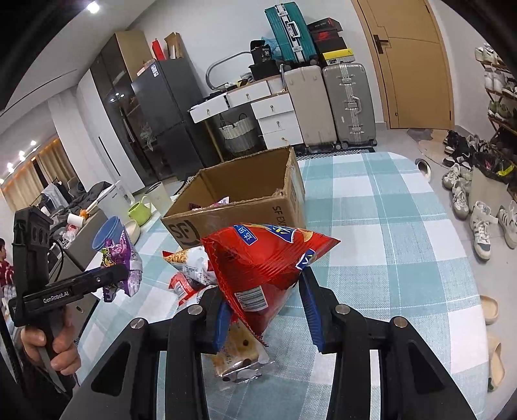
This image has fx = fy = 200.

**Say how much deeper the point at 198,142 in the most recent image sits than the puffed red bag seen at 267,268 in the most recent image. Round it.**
7 feet

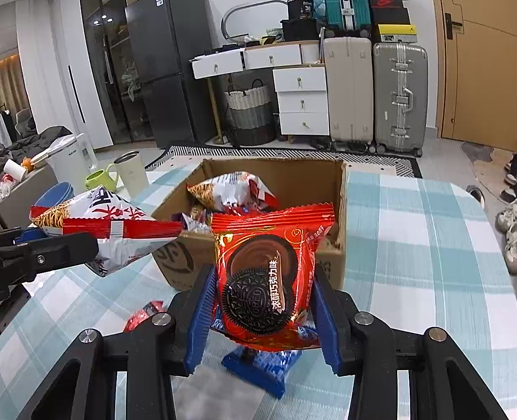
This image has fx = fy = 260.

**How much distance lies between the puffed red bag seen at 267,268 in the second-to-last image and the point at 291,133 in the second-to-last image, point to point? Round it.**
6 feet

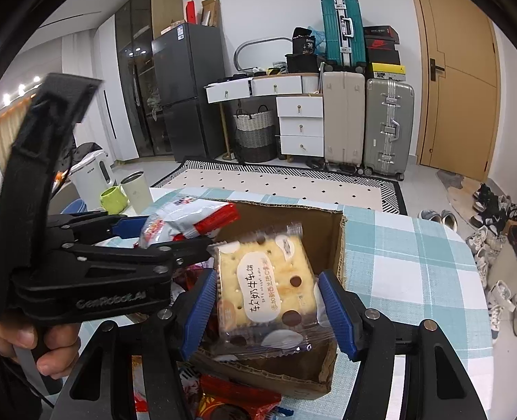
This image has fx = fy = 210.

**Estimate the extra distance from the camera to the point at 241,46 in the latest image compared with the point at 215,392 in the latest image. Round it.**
5 feet

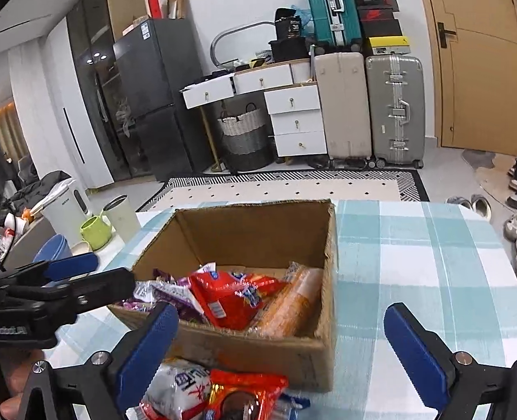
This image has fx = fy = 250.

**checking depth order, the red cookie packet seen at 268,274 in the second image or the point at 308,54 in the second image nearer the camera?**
The red cookie packet seen at 268,274 in the second image

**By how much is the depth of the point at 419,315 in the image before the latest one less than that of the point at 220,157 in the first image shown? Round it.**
7 feet

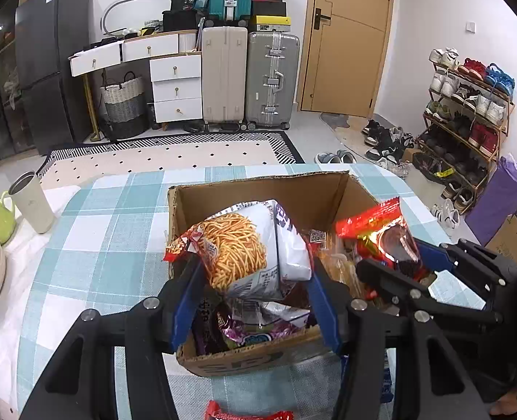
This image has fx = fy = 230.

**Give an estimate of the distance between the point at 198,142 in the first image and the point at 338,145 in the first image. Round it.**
5 feet

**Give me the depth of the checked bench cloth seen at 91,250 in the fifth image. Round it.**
1 foot

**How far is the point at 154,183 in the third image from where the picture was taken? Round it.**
7 feet

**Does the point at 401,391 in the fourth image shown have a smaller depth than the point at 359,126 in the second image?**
Yes

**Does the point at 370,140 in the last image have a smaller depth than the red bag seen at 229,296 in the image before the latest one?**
No

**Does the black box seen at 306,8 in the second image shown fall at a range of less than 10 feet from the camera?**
Yes

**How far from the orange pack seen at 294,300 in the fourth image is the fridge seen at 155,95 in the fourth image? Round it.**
8 feet

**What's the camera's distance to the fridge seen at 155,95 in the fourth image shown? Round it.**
7 feet

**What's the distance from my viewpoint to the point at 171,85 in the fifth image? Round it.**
5 feet

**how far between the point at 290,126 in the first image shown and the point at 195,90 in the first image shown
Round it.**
4 feet

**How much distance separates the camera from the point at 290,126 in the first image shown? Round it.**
6 feet

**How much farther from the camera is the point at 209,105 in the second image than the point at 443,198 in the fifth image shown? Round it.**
3 feet

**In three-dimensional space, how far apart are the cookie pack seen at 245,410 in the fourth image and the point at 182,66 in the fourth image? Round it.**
8 feet

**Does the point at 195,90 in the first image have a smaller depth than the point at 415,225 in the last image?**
No

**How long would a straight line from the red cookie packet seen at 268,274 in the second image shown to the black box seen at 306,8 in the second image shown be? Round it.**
7 feet

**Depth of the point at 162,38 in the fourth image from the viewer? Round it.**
6 feet

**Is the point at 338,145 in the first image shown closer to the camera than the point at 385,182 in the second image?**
No

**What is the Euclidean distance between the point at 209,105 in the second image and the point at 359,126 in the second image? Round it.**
5 feet

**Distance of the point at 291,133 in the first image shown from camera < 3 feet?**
No

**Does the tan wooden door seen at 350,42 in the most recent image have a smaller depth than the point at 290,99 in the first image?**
No

